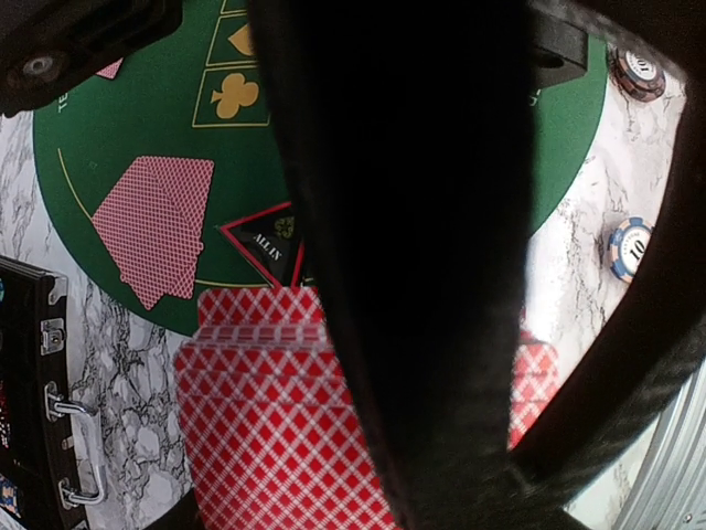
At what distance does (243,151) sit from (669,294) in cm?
22.2

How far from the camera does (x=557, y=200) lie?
193 mm

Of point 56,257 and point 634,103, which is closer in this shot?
point 634,103

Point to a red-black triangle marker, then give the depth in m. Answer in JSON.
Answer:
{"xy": [267, 240], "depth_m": 0.201}

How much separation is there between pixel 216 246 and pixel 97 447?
0.654 feet

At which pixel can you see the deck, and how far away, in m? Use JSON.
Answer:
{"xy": [276, 432], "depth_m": 0.054}

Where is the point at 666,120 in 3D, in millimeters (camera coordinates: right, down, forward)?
(212, -105, 182)

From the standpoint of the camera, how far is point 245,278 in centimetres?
21.4

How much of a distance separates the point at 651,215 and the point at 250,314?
0.24m

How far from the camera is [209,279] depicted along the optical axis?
216 mm

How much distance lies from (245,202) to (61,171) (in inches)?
7.16

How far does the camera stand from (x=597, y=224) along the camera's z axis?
0.630 ft

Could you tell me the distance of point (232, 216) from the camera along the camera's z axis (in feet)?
0.70

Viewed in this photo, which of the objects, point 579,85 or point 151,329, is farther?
point 151,329

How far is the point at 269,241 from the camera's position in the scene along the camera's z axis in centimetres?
20.1

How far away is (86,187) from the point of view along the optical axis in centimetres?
22.6

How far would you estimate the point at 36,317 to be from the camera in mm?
201

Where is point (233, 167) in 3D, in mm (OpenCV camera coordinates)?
(-77, -64, 212)
